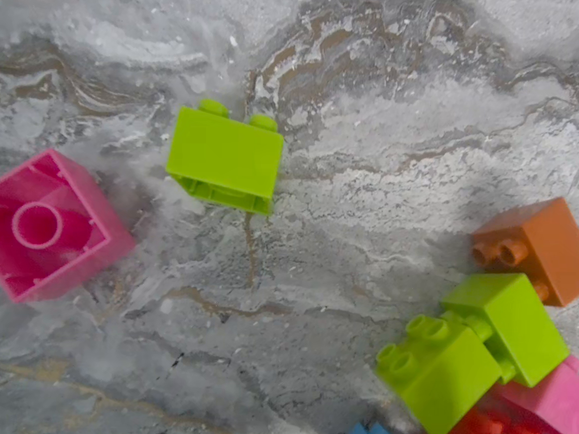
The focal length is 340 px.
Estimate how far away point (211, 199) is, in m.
0.130
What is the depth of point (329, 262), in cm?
13.8
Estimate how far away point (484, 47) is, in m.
0.152
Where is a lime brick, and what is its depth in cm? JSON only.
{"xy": [225, 155], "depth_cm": 10.2}
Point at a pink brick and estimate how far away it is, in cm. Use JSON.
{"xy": [567, 400], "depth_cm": 11.7}
